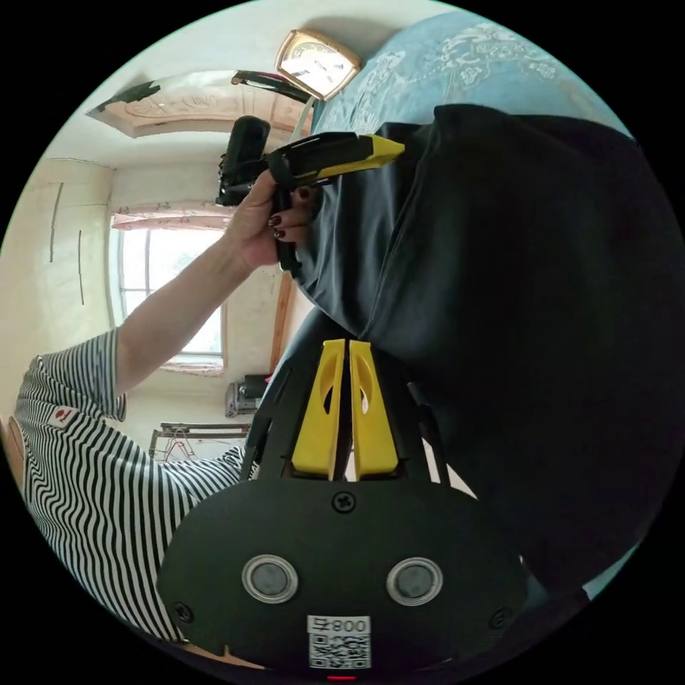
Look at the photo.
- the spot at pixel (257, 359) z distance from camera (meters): 4.12
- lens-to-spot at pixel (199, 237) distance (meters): 2.55
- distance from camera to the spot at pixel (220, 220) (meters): 2.44
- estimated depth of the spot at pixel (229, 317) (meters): 3.50
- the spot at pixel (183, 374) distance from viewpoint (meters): 3.40
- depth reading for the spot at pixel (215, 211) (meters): 2.33
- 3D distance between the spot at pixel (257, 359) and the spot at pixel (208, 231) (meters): 2.70
